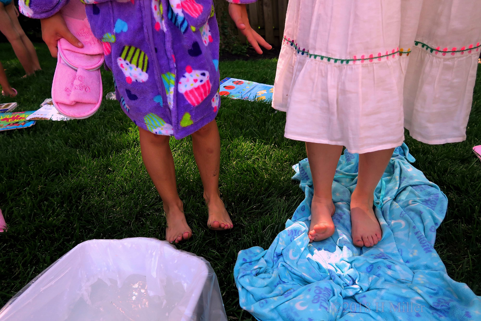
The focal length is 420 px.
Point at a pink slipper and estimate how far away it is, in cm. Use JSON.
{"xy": [77, 72], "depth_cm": 86.3}
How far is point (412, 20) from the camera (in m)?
0.837
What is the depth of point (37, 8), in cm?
77.3
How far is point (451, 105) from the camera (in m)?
0.886
